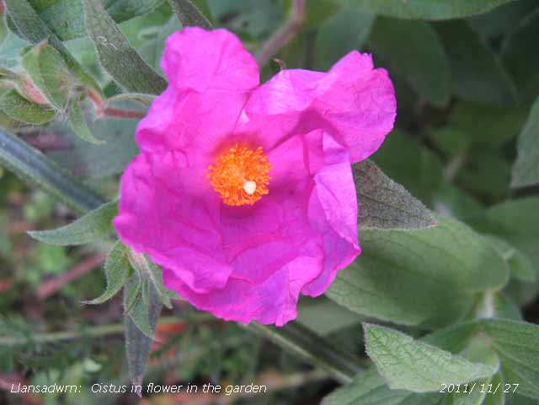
Please compute the straight-line distance between the cistus flower at (250, 175) and the spot at (490, 223).
(a) 20.4 centimetres
(b) 44.5 centimetres
(c) 4.3 centimetres
(d) 9.4 centimetres
d
How far is the cistus flower at (250, 175) from where the picture was taken?
(a) 65.1 centimetres
(b) 24.0 centimetres
(c) 107.2 centimetres
(d) 39.5 centimetres
b
Which is at a greater distance from the camera, the spot at (359, 156) or the hairy stem at (312, 349)?
(a) the spot at (359, 156)
(b) the hairy stem at (312, 349)
b
